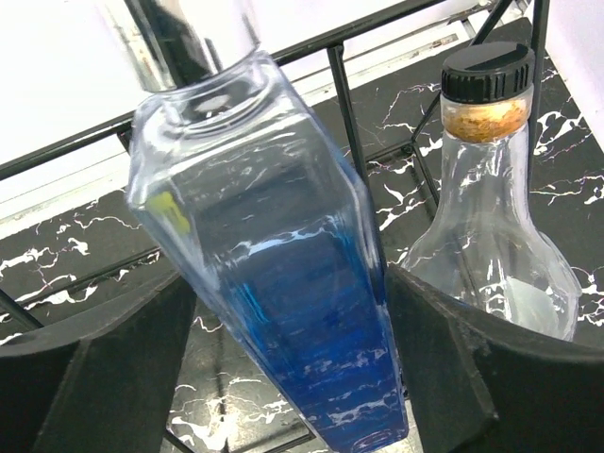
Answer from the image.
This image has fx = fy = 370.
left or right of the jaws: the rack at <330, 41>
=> For the rack at <330, 41>, it's right.
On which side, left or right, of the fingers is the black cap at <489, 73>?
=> The answer is right.
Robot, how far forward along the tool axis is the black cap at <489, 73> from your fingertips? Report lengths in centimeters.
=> The black cap at <489, 73> is 3.1 cm ahead.
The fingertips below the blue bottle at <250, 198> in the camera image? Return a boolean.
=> True.
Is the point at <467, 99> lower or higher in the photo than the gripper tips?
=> In the photo, the point at <467, 99> appears higher than the gripper tips.
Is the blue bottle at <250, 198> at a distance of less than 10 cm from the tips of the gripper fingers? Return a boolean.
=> True
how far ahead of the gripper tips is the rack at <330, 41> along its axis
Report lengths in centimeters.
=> Roughly 5.4 cm ahead of the tips.
